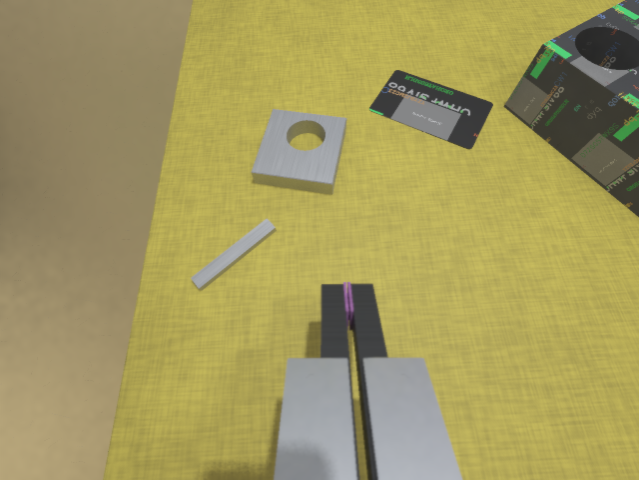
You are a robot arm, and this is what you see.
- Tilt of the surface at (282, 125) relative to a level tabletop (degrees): 0°
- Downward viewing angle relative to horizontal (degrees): 66°
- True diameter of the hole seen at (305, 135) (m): 0.029m
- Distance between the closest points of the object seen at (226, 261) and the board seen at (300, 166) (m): 0.029m
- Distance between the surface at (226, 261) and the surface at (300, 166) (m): 0.081m
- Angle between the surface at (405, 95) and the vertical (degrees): 90°
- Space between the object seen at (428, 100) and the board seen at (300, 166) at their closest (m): 0.028m
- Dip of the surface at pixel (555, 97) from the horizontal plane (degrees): 90°
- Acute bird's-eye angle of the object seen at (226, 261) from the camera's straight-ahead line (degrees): 52°
